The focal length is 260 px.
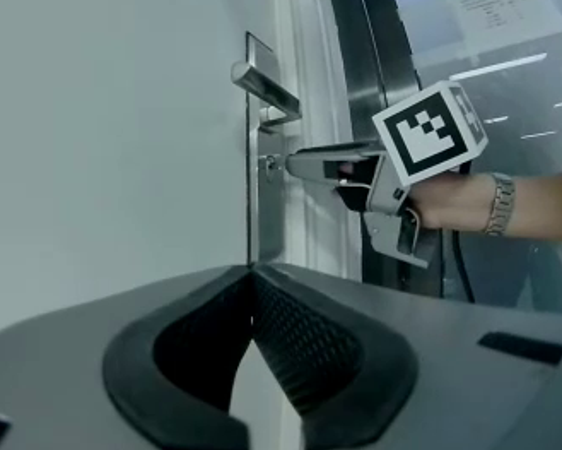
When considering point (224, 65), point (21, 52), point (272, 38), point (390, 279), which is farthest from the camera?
point (390, 279)

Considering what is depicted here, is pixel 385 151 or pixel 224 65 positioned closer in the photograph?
pixel 385 151

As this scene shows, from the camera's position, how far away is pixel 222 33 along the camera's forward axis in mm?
258

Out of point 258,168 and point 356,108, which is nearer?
point 258,168

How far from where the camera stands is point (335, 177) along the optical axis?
0.26m

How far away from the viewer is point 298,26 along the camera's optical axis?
366 millimetres

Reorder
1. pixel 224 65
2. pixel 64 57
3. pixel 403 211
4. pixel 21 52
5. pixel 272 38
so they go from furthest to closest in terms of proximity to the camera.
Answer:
pixel 272 38 → pixel 224 65 → pixel 403 211 → pixel 64 57 → pixel 21 52

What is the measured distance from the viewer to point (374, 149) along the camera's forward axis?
22.5 centimetres

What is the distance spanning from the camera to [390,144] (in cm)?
20.0

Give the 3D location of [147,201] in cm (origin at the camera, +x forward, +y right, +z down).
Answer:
(20.1, -11.1, -1.6)

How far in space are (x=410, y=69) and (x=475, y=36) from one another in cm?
21.7

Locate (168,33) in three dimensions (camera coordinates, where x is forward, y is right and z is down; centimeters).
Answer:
(19.2, -11.2, -18.6)

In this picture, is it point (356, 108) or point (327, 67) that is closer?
point (327, 67)

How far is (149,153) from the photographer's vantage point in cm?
19.7

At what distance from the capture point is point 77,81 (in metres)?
0.13

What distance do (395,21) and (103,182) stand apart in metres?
0.90

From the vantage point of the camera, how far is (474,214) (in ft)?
0.70

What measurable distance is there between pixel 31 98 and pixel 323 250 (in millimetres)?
395

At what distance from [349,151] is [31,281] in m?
0.28

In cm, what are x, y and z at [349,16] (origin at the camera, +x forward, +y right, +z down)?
(61.6, 23.7, -61.9)

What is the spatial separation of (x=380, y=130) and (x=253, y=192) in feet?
0.55

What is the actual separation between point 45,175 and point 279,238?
0.28 metres

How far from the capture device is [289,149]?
1.233 feet
